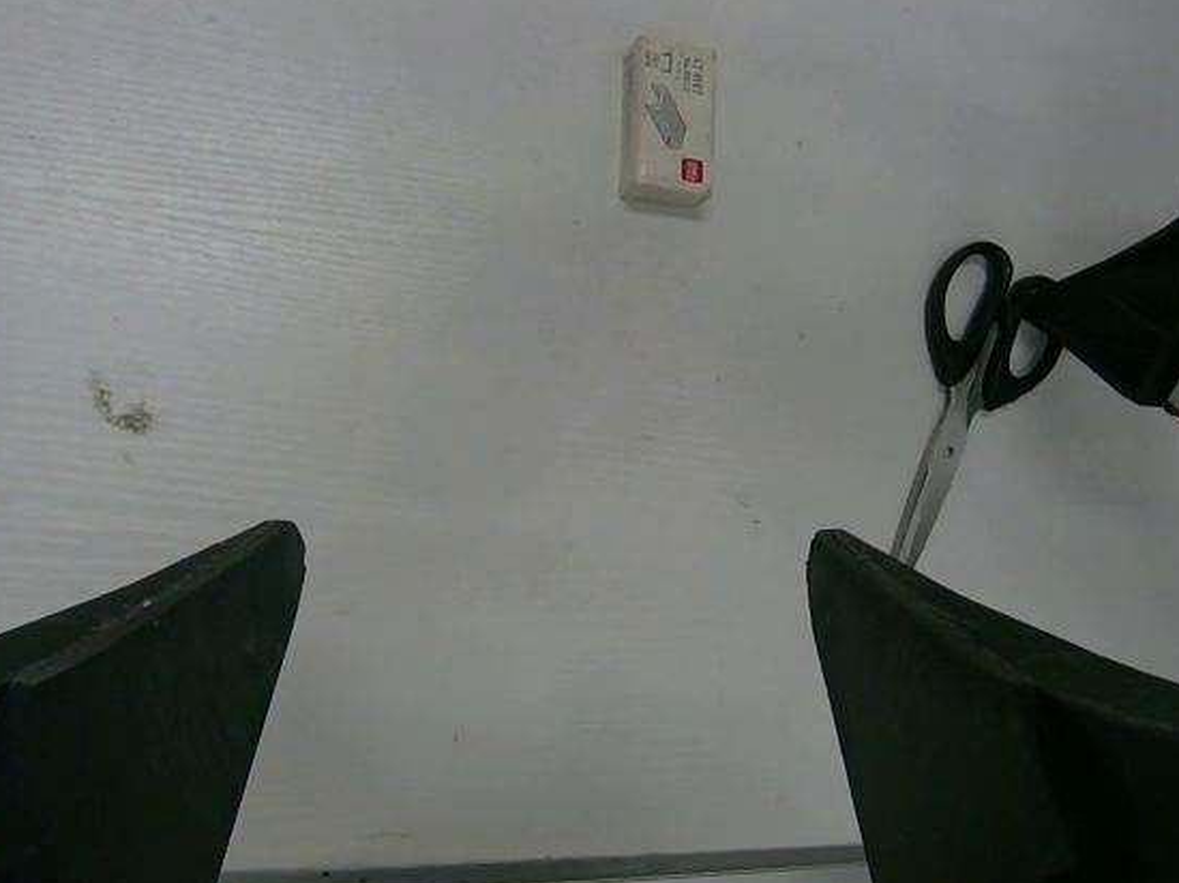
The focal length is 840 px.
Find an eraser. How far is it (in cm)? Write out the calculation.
Pixel: (669, 123)
Opposite edges: (665, 203), (672, 41)
Size in the image = sqrt((672 - 665)^2 + (203 - 41)^2) = 162 px
Physical size ≈ 5.7 cm
Depth = focal length * physical size / size in the image = 840 * 5.7 / 162 = 29.6 cm
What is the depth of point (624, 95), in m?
0.301
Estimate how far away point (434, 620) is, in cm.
27.8
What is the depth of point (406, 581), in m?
0.275
